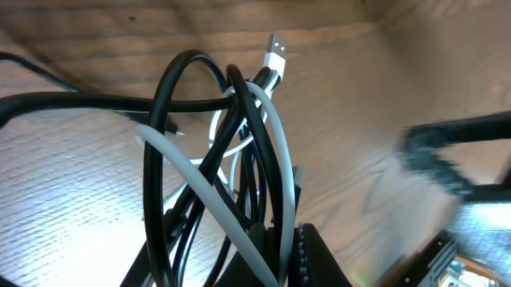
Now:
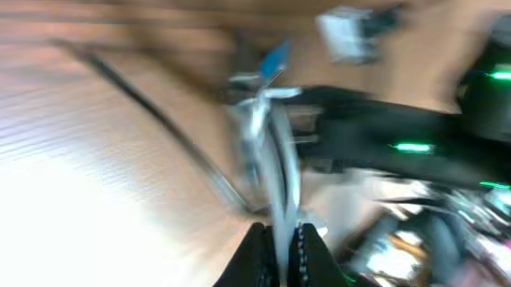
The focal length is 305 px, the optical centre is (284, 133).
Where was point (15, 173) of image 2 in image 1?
[80, 199]
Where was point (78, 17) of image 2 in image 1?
[139, 49]
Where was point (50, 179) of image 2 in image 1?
[110, 206]
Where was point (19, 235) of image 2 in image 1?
[81, 258]
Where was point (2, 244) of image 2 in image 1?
[67, 266]
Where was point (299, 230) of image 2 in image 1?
on the gripper
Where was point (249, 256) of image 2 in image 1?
on the gripper
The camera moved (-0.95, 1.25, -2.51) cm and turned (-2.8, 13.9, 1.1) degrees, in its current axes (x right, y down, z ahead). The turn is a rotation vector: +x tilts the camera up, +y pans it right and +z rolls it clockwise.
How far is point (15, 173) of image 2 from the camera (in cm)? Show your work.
In image 1: (80, 199)
Lens distortion: small
Corrected for the turn = (80, 199) rotated by (2.8, -13.9, -1.1) degrees = (-46, 202)
Disparity in x = -46 - 15 = -61 px
Pixels from centre = -46 - 284 = -330 px
Depth = (focal length * move right - pixels from centre * move ahead) / disparity = (305 * (-0.95) - (-330) * (-2.51)) / (-61) = (-289.75 - 828.3) / (-61) = -1118.05 / (-61) = 18.3 cm
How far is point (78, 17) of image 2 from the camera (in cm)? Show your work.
In image 1: (139, 49)
Lens distortion: small
Corrected for the turn = (139, 49) rotated by (2.8, -13.9, -1.1) degrees = (28, 21)
Disparity in x = 28 - 78 = -50 px
Pixels from centre = 28 - 284 = -256 px
Depth = (focal length * move right - pixels from centre * move ahead) / disparity = (305 * (-0.95) - (-256) * (-2.51)) / (-50) = (-289.75 - 642.56) / (-50) = -932.31 / (-50) = 18.6 cm
